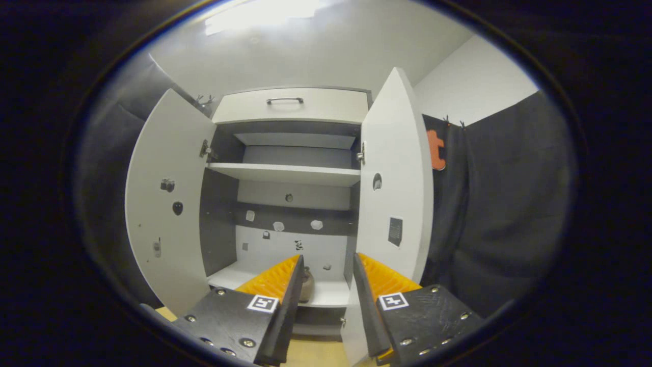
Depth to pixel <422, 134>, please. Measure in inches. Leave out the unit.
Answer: 6.5
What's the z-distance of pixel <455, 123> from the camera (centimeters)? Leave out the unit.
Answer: 87.5
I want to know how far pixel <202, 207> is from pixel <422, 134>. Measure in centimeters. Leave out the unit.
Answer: 57.9
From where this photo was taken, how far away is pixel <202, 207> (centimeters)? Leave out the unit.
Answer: 40.4
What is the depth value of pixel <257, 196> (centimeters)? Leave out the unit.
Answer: 66.0
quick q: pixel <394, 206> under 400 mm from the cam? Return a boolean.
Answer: true
